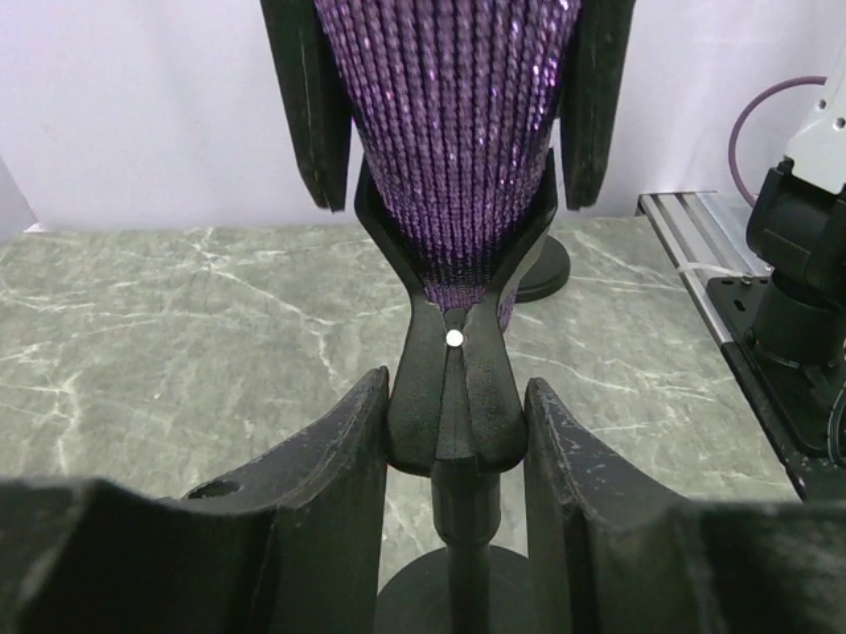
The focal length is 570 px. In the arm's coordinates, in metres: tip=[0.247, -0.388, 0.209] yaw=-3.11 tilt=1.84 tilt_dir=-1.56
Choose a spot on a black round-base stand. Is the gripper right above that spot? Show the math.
Black round-base stand: pixel (543, 280)
Spot straight below the gripper: (463, 387)
Gap right in the picture ~ 0.048 m
Gap up in the picture ~ 0.330 m
Picture right, in the arm's axes = (cos(yaw), sin(yaw)) = (cos(-3.11), sin(-3.11)) = (-1.000, -0.032)
Picture up, in the arm's axes = (-sin(yaw), cos(yaw)) = (0.032, -1.000)
Move = gap right * picture right + gap up * picture up = 0.048 * (-1.000, -0.032) + 0.330 * (0.032, -1.000) = (-0.037, -0.332) m
Goal = tip + move = (0.247, -0.388) + (-0.037, -0.332) = (0.210, -0.720) m
Distance to move = sqrt((-0.037)**2 + (-0.332)**2) = 0.334 m
Lined up (within 0.02 m)? 0.334 >= 0.02, so no
